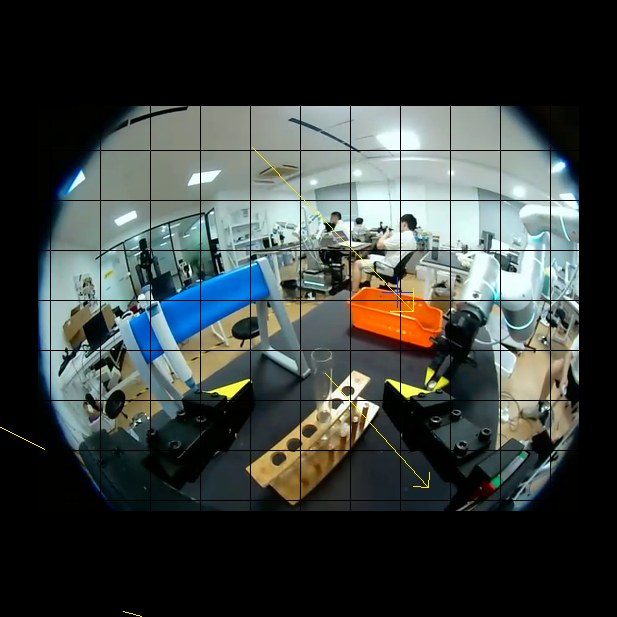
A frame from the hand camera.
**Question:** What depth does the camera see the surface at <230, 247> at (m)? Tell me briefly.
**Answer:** Depth: 4.01 meters.

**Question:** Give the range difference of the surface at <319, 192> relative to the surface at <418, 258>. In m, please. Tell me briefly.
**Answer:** Looks like 2.00 meters.

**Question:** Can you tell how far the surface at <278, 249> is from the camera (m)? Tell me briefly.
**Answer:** Approximately 3.00 meters.

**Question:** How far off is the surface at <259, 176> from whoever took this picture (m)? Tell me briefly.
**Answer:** About 3.14 meters.

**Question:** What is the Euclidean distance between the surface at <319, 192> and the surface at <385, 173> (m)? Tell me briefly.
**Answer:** Looks like 2.73 meters.

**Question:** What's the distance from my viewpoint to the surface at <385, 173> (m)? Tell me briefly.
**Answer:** It's 3.22 meters away.

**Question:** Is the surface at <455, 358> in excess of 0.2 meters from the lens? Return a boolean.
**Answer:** true

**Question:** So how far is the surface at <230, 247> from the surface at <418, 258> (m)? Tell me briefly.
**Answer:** Just about 4.51 meters.

